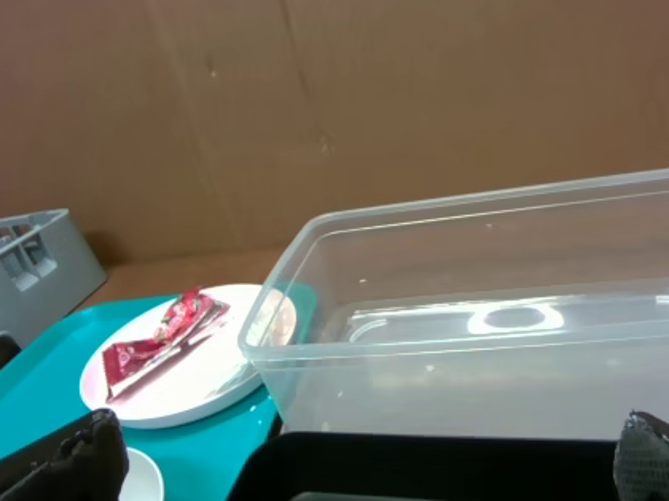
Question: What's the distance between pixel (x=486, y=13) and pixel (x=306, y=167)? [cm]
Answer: About 25.9 cm apart.

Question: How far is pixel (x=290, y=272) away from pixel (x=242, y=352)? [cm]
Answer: I'd say 9.0 cm.

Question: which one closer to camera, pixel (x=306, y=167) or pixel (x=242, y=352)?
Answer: The nearer one is pixel (x=242, y=352).

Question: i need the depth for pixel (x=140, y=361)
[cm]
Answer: It's roughly 44.4 cm from the lens.

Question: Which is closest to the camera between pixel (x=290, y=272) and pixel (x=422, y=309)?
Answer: Pixel (x=290, y=272) is closest.

